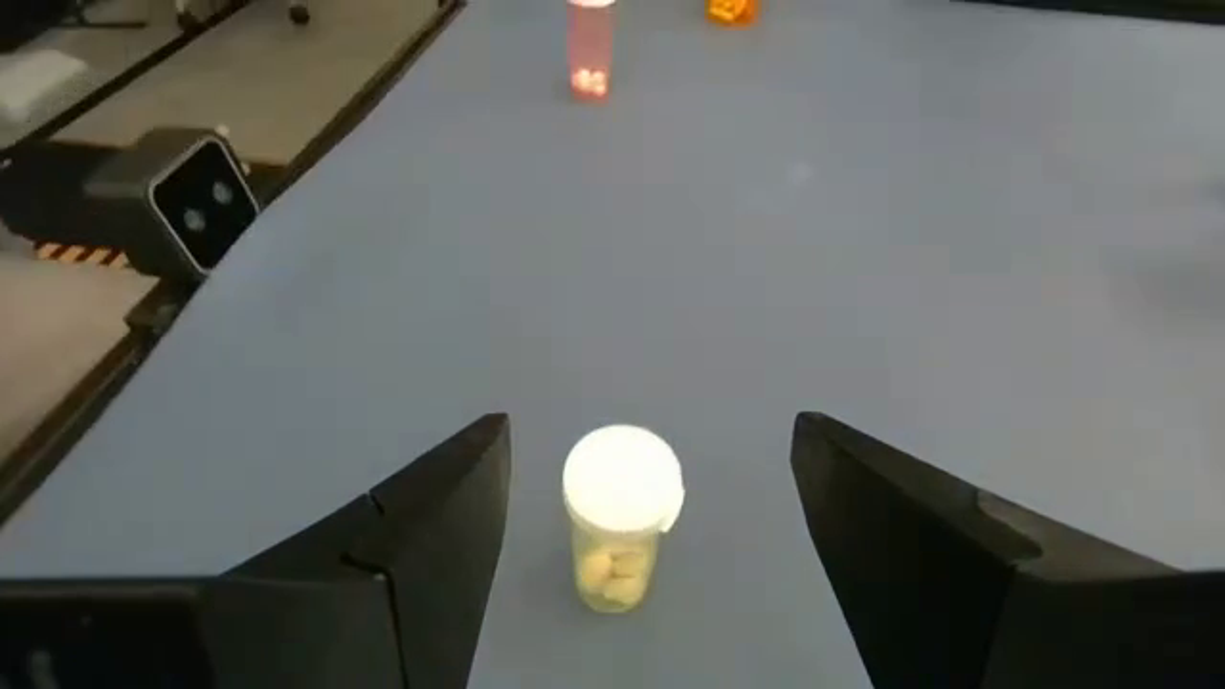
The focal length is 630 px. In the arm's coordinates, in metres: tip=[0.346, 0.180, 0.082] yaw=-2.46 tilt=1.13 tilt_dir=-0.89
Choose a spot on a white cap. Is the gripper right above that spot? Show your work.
White cap: at (623, 506)
Going straight down, the gripper lands at: (658, 533)
Offset right in the image ≈ -0.007 m
Offset up in the image ≈ 0.004 m
Image right, in the arm's axes = (cos(yaw), sin(yaw)) = (cos(-2.46), sin(-2.46)) = (-0.777, -0.630)
Image up, in the arm's axes = (-sin(yaw), cos(yaw)) = (0.630, -0.777)
Move = offset right × image right + offset up × image up = -0.007 × (-0.777, -0.630) + 0.004 × (0.630, -0.777) = (0.008, 0.001) m
New position = tip + move = (0.346, 0.180) + (0.008, 0.001) = (0.354, 0.181) m
Distance to move = √(0.008² + 0.001²) = 0.008 m
Lined up (within 0.02 m)? 0.008 < 0.02, so yes
